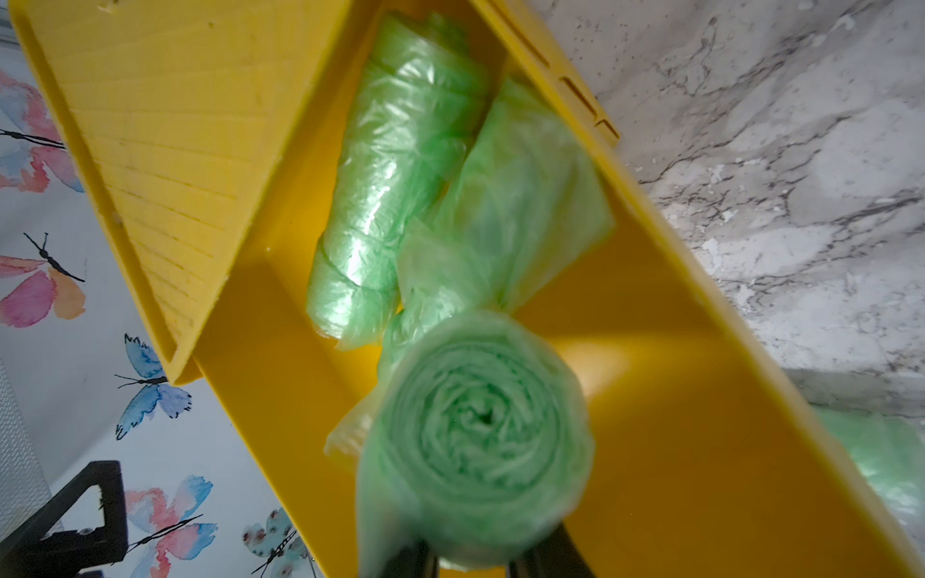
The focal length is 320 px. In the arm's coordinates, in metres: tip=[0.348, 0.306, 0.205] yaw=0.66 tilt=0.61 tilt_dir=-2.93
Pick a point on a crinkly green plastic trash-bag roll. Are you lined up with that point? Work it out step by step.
Crinkly green plastic trash-bag roll: pixel (419, 99)
Where the gripper would land if lowered straight down: (598, 309)
Error right in the picture ~ -0.019 m
Error up in the picture ~ 0.097 m
Picture right, in the arm's axes = (cos(yaw), sin(yaw)) = (cos(0.66), sin(0.66)) = (0.790, 0.613)
Picture up, in the arm's axes = (-sin(yaw), cos(yaw)) = (-0.613, 0.790)
Move = error right * picture right + error up * picture up = -0.019 * (0.790, 0.613) + 0.097 * (-0.613, 0.790) = (-0.074, 0.065) m
New position = tip + move = (0.348, 0.306) + (-0.074, 0.065) = (0.274, 0.371) m
Length of the move = sqrt((-0.074)**2 + 0.065**2) = 0.098 m
Lined up (within 0.02 m)? 0.098 >= 0.02, so no
